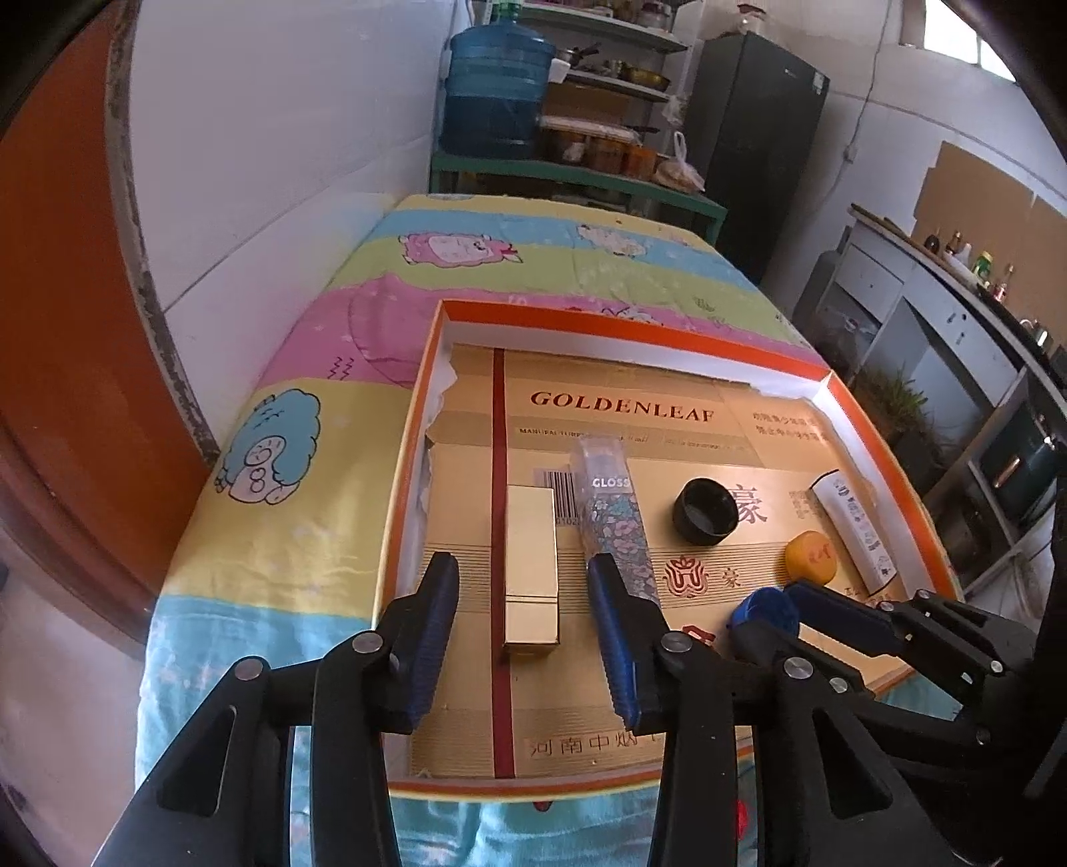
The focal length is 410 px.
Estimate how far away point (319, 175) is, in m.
0.241
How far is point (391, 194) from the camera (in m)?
0.492
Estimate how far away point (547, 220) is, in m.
0.476
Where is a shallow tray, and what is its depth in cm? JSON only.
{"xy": [427, 373], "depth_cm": 18.2}
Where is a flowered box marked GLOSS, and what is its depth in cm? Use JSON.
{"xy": [613, 516], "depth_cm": 14.9}
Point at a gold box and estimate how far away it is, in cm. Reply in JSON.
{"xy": [531, 563], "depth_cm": 13.5}
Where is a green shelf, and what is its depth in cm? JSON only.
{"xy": [573, 177], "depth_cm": 86.9}
